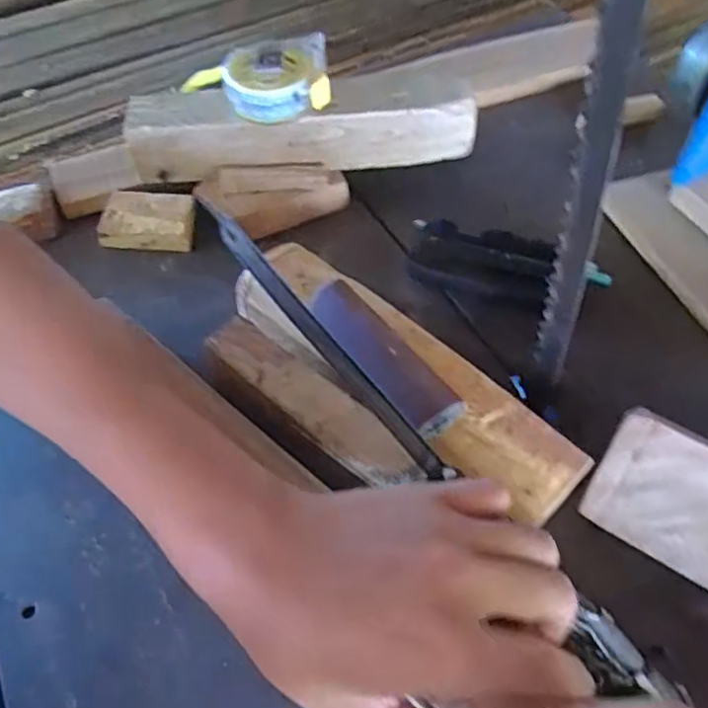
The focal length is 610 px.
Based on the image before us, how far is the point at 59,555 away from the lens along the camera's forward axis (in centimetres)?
31.9

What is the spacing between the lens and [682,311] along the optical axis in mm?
402

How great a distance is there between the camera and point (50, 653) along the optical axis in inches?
11.52

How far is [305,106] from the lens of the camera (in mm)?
411

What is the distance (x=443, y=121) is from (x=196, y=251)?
7.81 inches

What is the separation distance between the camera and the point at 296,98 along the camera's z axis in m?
0.403

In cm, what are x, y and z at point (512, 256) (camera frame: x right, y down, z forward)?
(10.8, -6.6, 42.6)

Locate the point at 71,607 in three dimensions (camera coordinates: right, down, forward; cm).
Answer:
(-14.6, 13.1, 30.4)

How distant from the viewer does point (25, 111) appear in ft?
3.832

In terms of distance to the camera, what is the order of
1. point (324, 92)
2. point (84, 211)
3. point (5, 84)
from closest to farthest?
1. point (324, 92)
2. point (84, 211)
3. point (5, 84)

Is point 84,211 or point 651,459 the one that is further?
point 84,211

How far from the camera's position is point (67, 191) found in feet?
1.527

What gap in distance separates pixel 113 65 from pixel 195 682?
4.132 ft

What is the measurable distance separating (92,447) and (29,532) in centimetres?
10.3

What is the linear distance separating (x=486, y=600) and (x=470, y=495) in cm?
4.3

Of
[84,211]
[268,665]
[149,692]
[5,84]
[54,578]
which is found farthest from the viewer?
[5,84]

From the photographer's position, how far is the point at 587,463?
1.000ft

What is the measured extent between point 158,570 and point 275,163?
11.42 inches

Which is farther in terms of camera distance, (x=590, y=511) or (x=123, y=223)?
(x=123, y=223)

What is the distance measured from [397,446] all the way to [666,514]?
0.427 ft

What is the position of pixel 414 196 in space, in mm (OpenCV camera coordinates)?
(46, -121, 480)

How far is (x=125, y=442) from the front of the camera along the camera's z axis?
10.29 inches
